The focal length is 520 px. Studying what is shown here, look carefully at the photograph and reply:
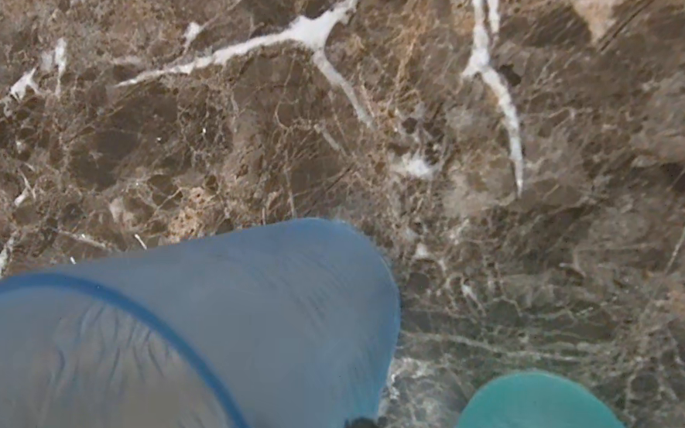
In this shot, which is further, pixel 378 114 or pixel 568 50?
pixel 378 114

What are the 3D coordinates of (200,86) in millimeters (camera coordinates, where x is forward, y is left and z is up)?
(226, 64, 54)

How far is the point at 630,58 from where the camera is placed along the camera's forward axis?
0.180m

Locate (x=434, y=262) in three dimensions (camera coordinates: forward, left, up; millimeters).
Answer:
(207, -35, -17)

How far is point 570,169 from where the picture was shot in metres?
0.190

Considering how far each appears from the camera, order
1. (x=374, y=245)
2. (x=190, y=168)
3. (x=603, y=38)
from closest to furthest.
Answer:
(x=603, y=38) < (x=374, y=245) < (x=190, y=168)

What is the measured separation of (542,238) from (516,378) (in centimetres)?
4.8

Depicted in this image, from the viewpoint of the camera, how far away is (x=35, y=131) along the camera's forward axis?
0.839ft

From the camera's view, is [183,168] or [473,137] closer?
[473,137]

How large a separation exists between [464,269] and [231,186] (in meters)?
0.102

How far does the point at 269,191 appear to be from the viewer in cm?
22.3

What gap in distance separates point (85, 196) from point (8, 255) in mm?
61

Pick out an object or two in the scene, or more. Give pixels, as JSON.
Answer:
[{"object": "grey-blue glass", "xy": [77, 419]}]

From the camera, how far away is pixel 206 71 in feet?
0.738

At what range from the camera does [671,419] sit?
0.627 feet

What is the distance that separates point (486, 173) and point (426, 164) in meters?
0.022

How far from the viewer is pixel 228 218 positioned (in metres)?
0.230

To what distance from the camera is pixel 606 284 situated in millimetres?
191
